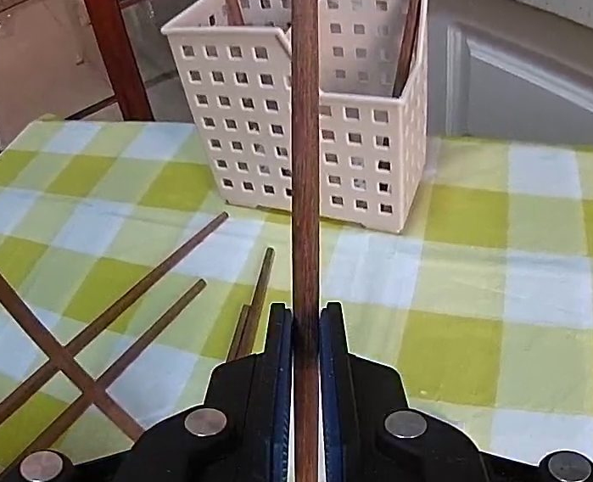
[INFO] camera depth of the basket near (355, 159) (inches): 12.5
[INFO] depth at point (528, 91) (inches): 22.5
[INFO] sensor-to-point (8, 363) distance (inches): 12.4
